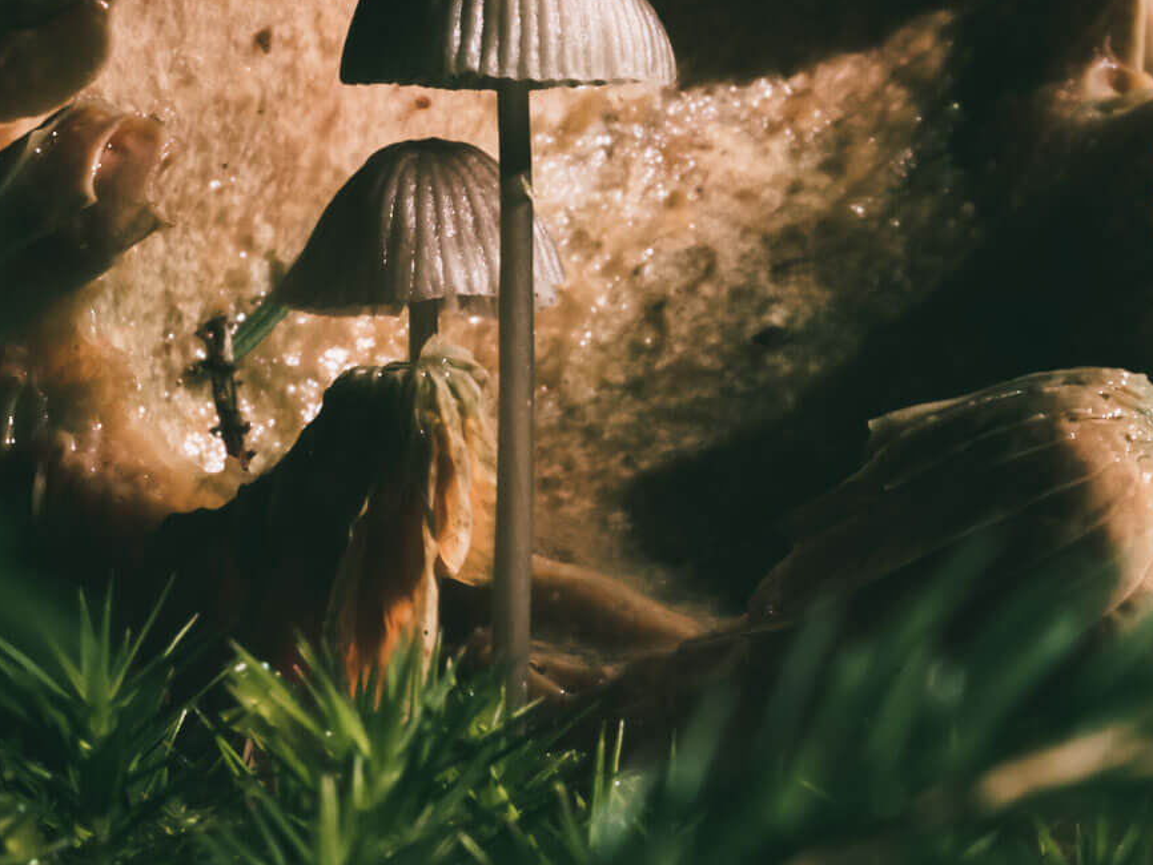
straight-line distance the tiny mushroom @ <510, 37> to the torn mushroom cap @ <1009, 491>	1.3 in
